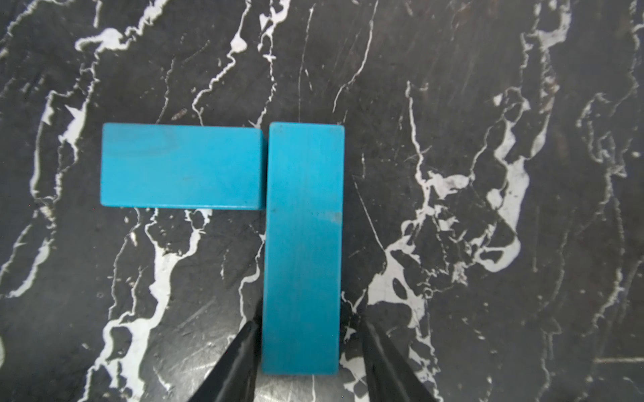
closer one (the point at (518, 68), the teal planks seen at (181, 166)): The teal planks seen at (181, 166).
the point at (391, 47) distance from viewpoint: 0.102m.
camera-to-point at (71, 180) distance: 0.095m.
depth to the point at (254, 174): 0.083m.
